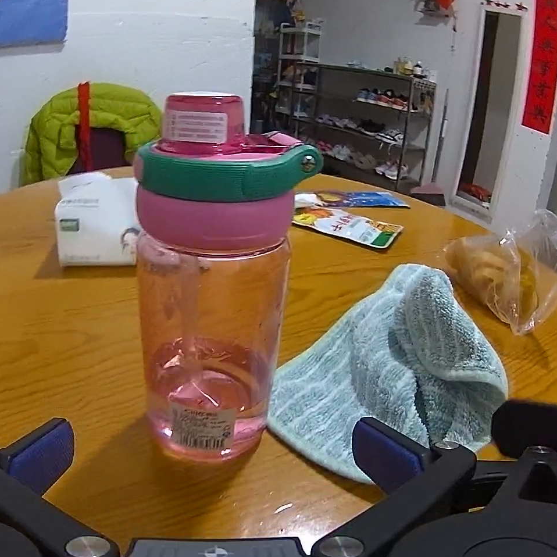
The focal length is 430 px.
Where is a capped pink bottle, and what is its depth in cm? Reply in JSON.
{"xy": [212, 280], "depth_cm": 17.8}
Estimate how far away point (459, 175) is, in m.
2.438
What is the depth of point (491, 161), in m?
2.280
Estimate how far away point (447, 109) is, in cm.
232.6
